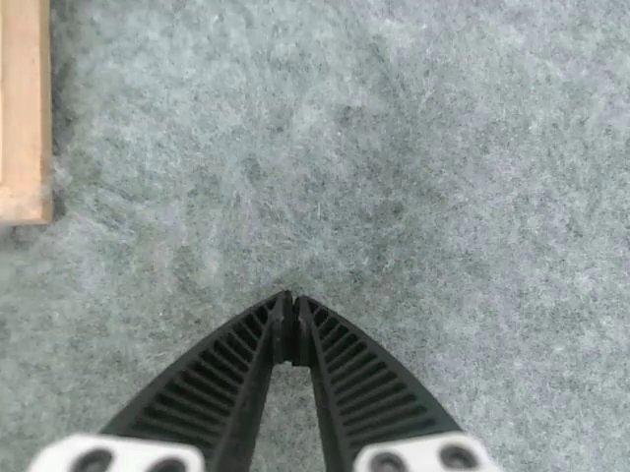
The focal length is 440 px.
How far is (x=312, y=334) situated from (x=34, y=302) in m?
0.082

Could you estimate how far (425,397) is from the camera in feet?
0.291

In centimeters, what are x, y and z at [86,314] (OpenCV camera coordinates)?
(-7.0, 2.3, 13.2)

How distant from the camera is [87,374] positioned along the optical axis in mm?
129

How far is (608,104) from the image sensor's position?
0.195 meters

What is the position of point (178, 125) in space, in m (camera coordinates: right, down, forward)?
(-0.048, -0.037, 0.147)

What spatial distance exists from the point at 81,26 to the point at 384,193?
4.54 inches

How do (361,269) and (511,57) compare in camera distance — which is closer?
(361,269)

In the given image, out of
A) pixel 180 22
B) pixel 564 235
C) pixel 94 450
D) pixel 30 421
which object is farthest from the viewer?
pixel 564 235

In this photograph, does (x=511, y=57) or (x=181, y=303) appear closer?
(x=181, y=303)

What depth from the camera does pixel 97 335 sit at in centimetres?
13.1

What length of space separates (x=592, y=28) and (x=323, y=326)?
0.618 ft

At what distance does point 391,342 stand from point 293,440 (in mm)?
45

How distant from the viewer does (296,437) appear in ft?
0.455

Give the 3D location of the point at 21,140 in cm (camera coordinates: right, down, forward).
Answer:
(-8.9, -2.8, 13.1)

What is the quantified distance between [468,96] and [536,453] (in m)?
0.137

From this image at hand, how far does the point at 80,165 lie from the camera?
0.452 ft

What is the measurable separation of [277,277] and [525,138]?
0.382 feet

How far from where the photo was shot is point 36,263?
131mm

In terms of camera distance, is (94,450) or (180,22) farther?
(180,22)

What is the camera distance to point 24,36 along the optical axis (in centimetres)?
13.3

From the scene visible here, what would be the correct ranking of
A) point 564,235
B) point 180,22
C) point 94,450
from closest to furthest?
point 94,450, point 180,22, point 564,235

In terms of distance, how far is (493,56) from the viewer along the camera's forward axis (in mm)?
184
